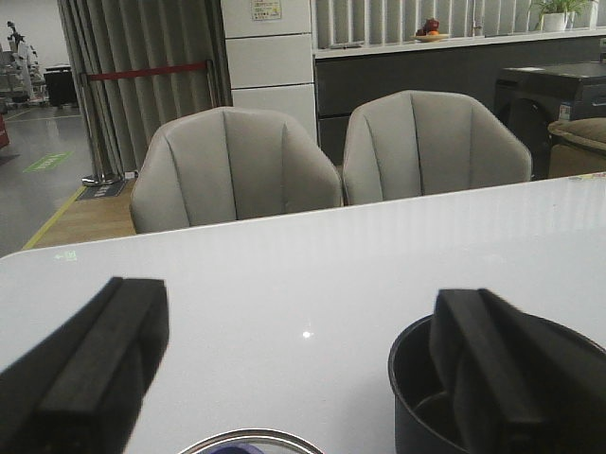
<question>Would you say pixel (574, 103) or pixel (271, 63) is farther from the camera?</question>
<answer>pixel (271, 63)</answer>
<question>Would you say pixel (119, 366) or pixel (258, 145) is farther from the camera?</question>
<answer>pixel (258, 145)</answer>
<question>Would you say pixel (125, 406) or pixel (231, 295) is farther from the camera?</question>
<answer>pixel (231, 295)</answer>
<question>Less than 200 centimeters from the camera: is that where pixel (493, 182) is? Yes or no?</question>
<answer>Yes</answer>
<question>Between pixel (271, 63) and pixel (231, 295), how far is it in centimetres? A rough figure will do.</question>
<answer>269</answer>
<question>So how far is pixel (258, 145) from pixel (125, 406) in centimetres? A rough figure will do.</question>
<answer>109</answer>
